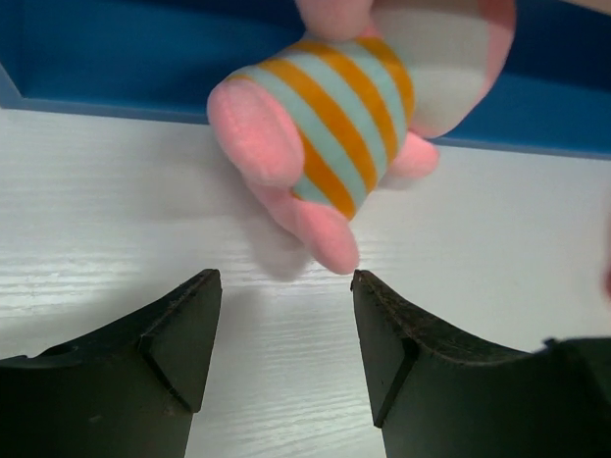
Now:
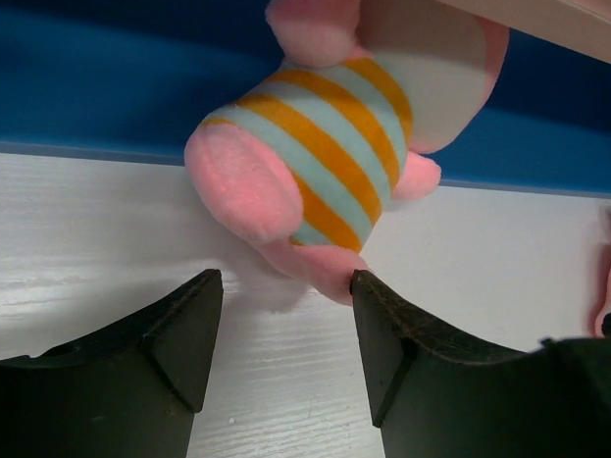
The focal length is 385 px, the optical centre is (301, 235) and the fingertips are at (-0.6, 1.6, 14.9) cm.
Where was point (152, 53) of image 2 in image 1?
[192, 27]
